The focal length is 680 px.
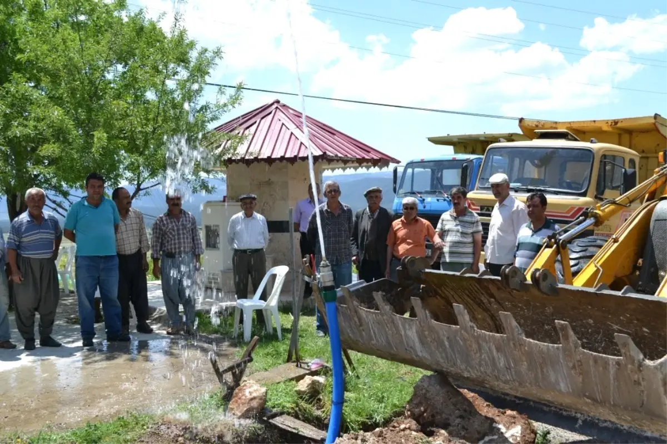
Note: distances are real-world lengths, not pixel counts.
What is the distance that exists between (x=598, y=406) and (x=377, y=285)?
2.10 m

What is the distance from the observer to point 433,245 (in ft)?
24.3

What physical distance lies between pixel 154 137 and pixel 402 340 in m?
5.13

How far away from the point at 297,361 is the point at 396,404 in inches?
43.6

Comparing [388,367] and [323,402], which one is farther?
[388,367]

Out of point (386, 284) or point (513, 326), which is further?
point (386, 284)

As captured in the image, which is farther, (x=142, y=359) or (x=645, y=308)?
(x=142, y=359)

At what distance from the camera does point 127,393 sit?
19.1ft

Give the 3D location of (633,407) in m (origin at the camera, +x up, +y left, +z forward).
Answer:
(-0.95, -1.55, 3.49)

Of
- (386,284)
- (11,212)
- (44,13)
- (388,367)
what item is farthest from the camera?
(11,212)

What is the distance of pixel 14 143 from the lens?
8.59m

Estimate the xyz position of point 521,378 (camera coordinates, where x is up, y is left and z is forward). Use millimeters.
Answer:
(-917, -1103, 3973)

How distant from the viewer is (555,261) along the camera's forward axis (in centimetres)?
549

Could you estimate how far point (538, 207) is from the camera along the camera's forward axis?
6.26m

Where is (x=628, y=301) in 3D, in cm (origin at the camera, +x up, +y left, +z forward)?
(-49, -183, 420)

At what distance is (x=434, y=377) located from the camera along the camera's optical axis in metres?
4.97

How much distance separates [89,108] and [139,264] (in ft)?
6.57

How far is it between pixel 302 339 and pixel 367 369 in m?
1.32

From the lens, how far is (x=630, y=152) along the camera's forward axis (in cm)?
1109

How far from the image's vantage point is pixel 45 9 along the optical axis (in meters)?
9.69

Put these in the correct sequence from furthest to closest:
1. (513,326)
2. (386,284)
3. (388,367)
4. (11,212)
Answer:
(11,212) → (388,367) → (386,284) → (513,326)

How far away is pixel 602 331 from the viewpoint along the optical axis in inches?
177

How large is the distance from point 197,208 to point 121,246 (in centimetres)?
359
